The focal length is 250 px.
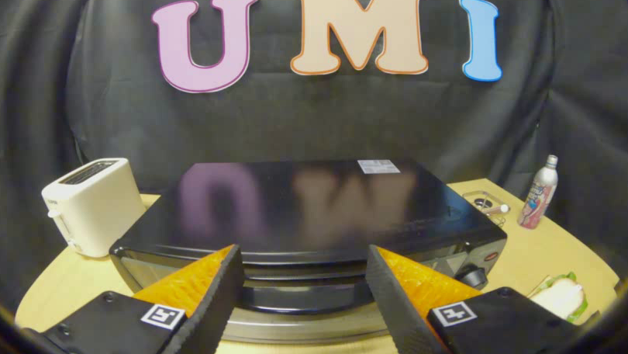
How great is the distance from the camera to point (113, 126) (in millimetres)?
572

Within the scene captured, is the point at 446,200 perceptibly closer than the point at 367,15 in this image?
Yes

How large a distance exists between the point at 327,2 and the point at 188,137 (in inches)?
20.82

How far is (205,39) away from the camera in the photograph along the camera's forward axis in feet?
1.62

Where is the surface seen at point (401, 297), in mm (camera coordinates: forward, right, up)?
(92, 36, -59)

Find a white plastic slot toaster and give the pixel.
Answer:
[91,204]

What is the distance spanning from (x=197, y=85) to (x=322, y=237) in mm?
558

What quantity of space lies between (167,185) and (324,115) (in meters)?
0.51

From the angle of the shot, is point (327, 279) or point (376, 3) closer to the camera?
point (327, 279)

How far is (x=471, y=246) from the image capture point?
0.17 meters

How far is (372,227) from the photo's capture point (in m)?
0.20

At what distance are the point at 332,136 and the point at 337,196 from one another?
0.40 m

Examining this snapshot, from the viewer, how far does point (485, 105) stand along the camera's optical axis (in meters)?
0.61

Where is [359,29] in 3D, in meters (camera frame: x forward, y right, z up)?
(0.496, 0.110, 0.395)

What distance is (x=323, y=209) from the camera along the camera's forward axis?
23.3cm

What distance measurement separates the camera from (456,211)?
0.21 meters

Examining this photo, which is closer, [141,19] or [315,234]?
[315,234]

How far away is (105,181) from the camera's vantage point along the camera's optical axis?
1.171 feet
